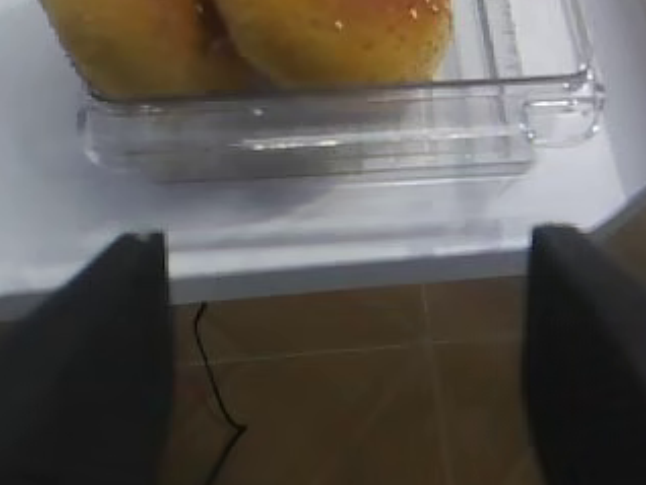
Please report the distance between the lens and point [90, 222].
A) 9.0 centimeters B) 16.3 centimeters C) 29.5 centimeters D) 5.0 centimeters
C) 29.5 centimeters

Could you estimate how far point [57, 352] is from the camera?
A) 4.5 centimeters B) 1.2 centimeters C) 9.0 centimeters D) 2.3 centimeters
C) 9.0 centimeters

How much distance separates the camera from point [586, 74]?
A) 26.5 centimeters B) 4.7 centimeters C) 14.9 centimeters D) 8.4 centimeters
A) 26.5 centimeters

As seen in the photo, which lies farther from the camera: point [131, 33] or point [287, 212]?
A) point [287, 212] B) point [131, 33]
A) point [287, 212]

